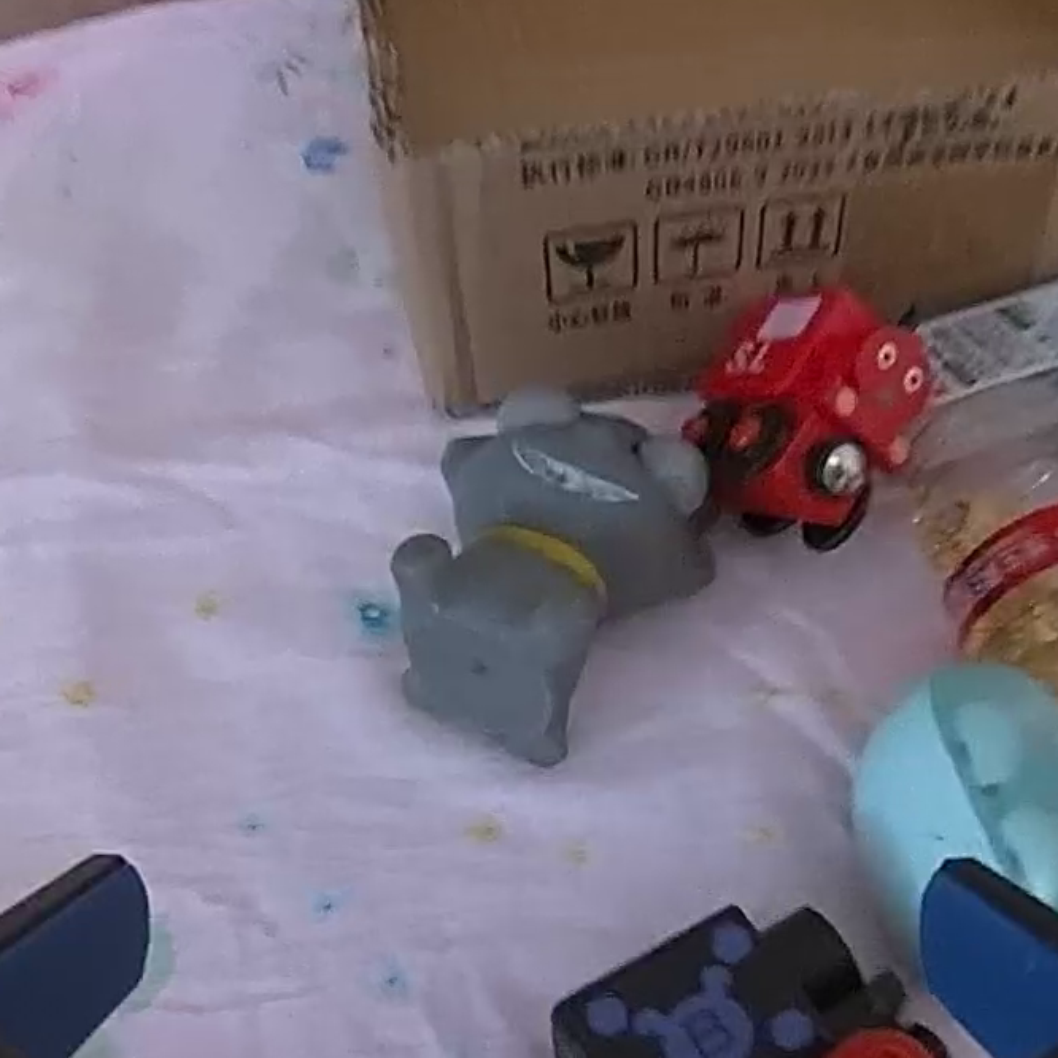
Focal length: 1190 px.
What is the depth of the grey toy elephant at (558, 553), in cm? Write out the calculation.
Real size ≈ 6.6 cm
Edges: (470, 728), (626, 419)
Size in pixels = sqrt((626 - 470)^2 + (728 - 419)^2) = 346 px
Depth = focal length * real size / size in pixels = 1190 * 6.6 / 346 = 22.7 cm
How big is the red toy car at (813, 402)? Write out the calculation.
Real size ≈ 5.1 cm
Edges: (740, 515), (872, 312)
Size in pixels = sqrt((872 - 740)^2 + (515 - 312)^2) = 242 px
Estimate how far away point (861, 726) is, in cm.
23.0
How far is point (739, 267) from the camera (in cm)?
26.0
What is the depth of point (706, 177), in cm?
23.7
